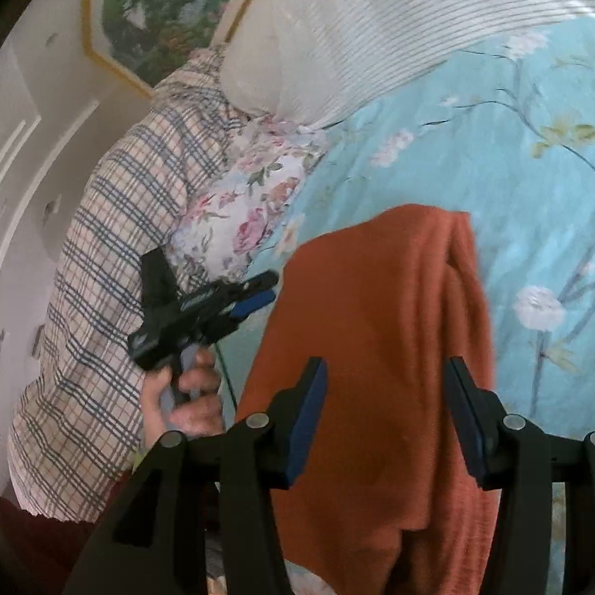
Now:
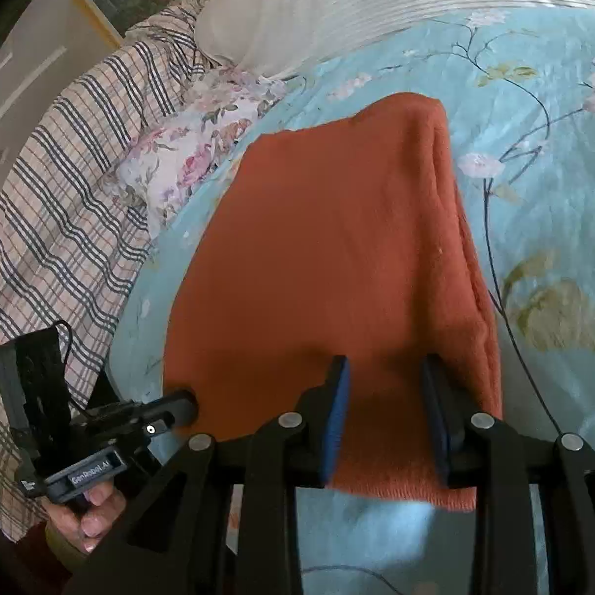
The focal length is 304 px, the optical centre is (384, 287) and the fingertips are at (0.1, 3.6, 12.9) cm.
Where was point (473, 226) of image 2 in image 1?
[518, 400]
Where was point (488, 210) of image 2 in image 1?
[539, 379]
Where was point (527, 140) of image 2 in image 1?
[593, 260]
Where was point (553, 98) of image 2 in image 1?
out of view
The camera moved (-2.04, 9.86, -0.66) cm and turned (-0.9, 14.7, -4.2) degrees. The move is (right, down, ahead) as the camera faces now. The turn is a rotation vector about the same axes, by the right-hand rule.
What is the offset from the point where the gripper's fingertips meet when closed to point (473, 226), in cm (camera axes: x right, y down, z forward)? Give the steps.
Match in image 1: (518, 400)
Lens distortion: too large to triangulate
Depth by eye ≈ 16.7 cm
Right of the camera ≈ 5.2 cm
Down from the camera ≈ -3.5 cm
Offset = (right, down, depth) − fingertips = (5.2, -3.5, 16.7) − (0.1, 3.6, 12.9) = (5.1, -7.1, 3.8) cm
Is that point where the fingertips would close? no
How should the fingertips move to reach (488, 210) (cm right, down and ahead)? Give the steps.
Match in image 1: (539, 379)
Lens distortion: too large to triangulate
Depth by eye ≈ 16.8 cm
Right of the camera ≈ 6.1 cm
Down from the camera ≈ -4.6 cm
Offset = (right, down, depth) − fingertips = (6.1, -4.6, 16.8) − (0.1, 3.6, 12.9) = (6.0, -8.2, 3.9) cm
Is that point where the fingertips would close? no
